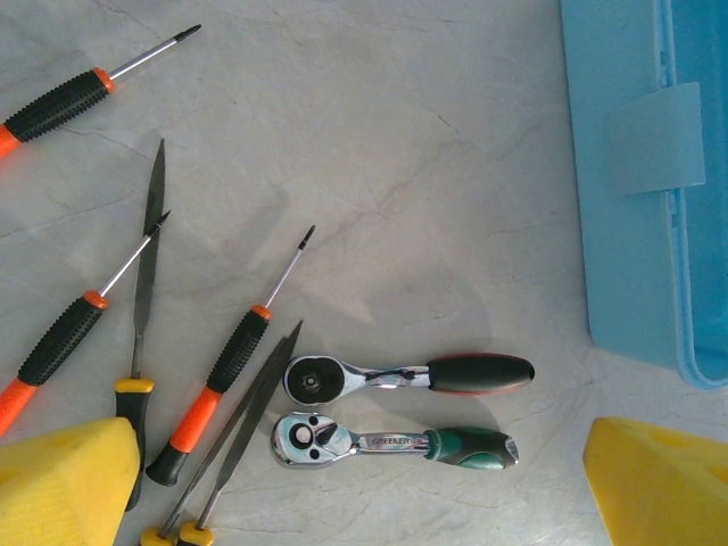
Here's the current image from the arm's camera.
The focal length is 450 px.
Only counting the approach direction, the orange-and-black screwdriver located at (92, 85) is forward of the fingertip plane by 14.5 cm.
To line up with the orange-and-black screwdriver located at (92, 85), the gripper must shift left.
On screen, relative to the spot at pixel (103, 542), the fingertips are higher.
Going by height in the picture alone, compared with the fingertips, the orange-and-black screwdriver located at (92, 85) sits higher.
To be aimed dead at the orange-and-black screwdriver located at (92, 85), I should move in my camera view up.
